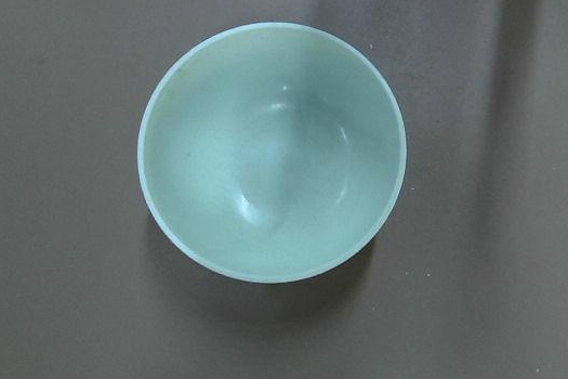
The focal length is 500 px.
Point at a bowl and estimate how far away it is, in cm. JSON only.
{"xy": [273, 143], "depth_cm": 30.5}
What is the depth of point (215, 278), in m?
0.295
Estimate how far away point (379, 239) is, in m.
0.301
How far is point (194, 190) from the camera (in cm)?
28.4
